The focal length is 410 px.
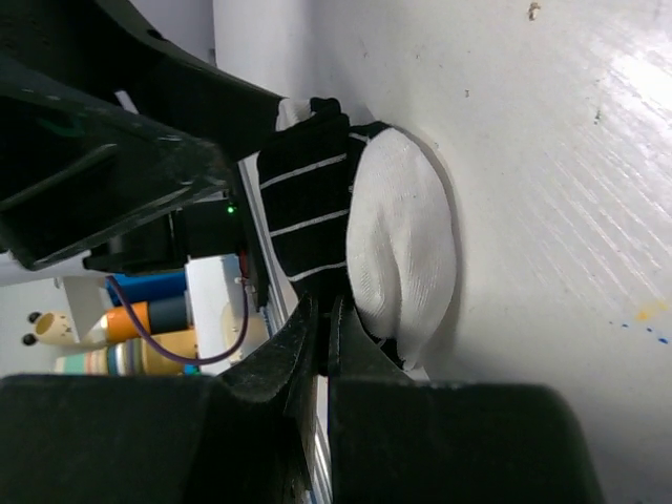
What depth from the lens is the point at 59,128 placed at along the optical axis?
0.411 ft

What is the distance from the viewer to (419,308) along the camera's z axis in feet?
0.37

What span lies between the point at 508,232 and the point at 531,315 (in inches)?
0.72

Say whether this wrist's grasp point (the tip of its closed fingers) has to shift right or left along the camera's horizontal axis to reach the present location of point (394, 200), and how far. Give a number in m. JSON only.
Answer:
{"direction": "right", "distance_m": 0.019}

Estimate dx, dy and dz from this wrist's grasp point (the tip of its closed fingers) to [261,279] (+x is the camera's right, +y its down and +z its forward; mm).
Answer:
(-75, 11, 255)

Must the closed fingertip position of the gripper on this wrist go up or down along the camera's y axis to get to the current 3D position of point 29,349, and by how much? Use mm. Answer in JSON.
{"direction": "down", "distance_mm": 596}

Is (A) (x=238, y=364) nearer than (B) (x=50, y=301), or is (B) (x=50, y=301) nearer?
(A) (x=238, y=364)

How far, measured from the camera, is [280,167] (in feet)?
0.45

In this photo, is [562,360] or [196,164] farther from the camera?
[196,164]

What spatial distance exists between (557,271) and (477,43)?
0.05 m

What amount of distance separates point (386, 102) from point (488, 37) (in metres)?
0.05

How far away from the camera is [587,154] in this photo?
0.07 m

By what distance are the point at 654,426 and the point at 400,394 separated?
58 millimetres

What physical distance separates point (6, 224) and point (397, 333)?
0.13 meters

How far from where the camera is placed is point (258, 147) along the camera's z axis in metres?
0.17

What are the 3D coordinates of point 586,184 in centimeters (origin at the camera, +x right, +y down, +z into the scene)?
(4.1, -1.1, 7.0)

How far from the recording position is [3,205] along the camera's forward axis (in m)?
0.13

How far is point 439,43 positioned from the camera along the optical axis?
4.00 inches

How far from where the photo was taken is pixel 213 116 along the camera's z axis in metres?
0.17

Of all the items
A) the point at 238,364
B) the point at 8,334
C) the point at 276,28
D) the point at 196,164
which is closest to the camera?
the point at 238,364

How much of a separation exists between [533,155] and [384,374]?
0.167 feet

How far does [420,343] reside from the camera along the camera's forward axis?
119 mm

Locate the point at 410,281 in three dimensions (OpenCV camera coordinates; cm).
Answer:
(1.7, 0.9, 11.0)

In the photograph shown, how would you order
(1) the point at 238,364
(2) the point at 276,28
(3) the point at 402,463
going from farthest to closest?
(2) the point at 276,28, (1) the point at 238,364, (3) the point at 402,463

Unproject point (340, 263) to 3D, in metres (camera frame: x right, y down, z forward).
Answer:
(-0.001, 0.004, 0.135)

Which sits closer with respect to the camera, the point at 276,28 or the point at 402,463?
the point at 402,463

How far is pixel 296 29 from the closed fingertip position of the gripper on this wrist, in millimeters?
141
